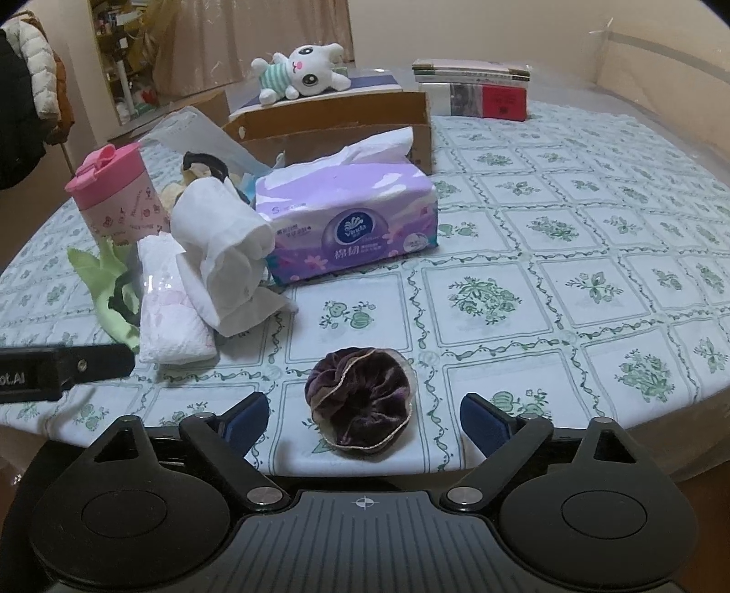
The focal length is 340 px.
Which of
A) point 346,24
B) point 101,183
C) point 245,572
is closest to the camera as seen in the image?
point 245,572

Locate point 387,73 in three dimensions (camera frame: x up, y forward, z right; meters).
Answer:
(0.883, 1.012, 0.087)

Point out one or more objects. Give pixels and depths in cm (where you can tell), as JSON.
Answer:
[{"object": "dark purple velvet scrunchie", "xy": [360, 402], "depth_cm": 17.0}, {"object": "purple tissue pack", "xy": [346, 224], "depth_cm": 23.9}, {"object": "white plush toy", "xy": [300, 73], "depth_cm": 53.3}, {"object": "open cardboard box", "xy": [337, 122]}]

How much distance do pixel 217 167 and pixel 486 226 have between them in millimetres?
253

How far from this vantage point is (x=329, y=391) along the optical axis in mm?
150

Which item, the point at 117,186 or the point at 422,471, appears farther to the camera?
the point at 117,186

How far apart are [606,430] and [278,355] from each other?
19.7cm

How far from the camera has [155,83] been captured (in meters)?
1.614

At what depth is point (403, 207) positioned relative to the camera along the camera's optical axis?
0.790 feet

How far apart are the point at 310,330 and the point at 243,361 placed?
0.052 m

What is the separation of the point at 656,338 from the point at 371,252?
238 millimetres

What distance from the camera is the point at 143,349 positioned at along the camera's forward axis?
203mm

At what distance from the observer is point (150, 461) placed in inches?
2.38

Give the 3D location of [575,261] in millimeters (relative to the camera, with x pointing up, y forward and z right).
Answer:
(48, 255, 185)

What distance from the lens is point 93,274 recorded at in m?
0.255

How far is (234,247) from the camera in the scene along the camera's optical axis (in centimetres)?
17.8

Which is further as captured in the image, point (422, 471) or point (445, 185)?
point (445, 185)

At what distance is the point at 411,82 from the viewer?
0.850m
